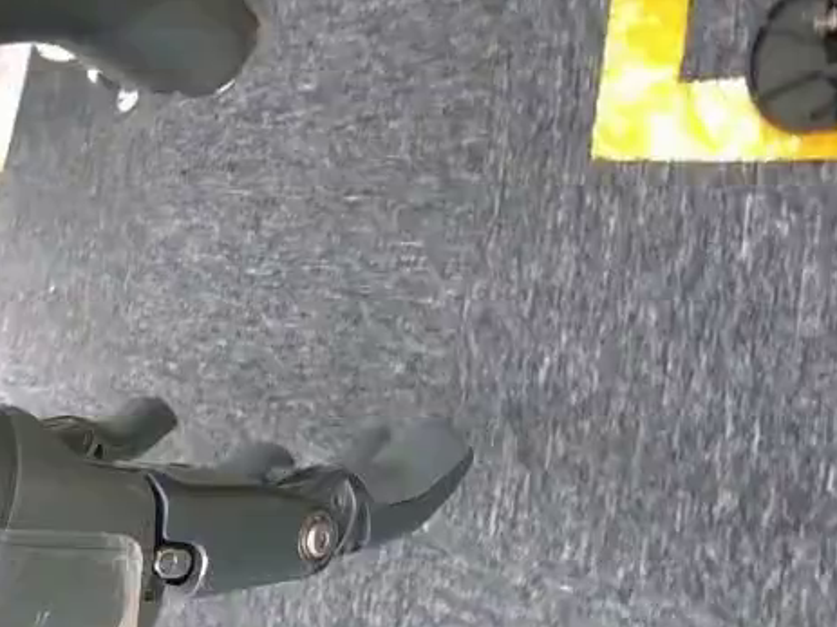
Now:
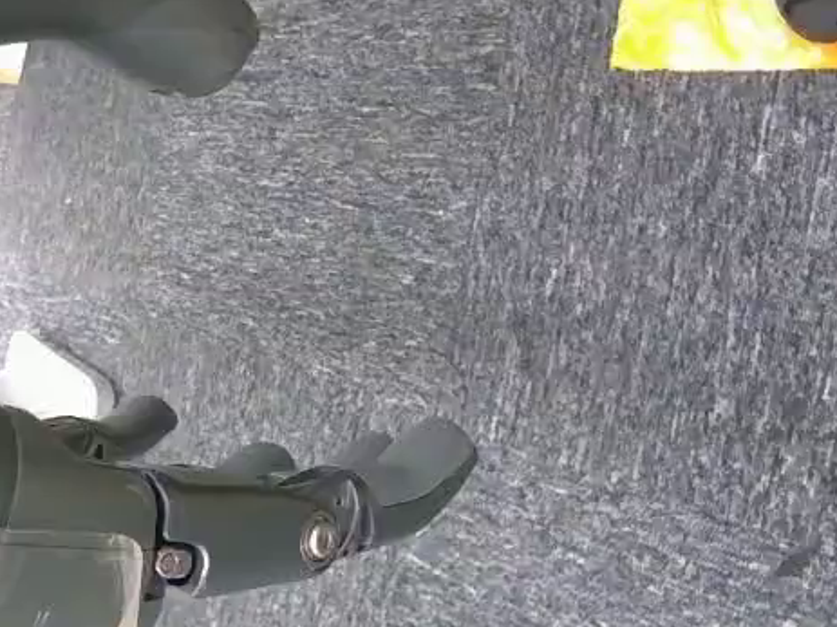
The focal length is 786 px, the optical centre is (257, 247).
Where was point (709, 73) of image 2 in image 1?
[689, 163]
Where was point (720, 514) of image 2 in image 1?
[732, 612]
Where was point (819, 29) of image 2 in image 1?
[793, 122]
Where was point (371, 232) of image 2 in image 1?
[360, 320]
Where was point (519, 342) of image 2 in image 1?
[515, 432]
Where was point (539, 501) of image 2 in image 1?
[544, 599]
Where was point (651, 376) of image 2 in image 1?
[651, 467]
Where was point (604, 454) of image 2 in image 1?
[608, 549]
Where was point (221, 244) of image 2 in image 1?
[208, 333]
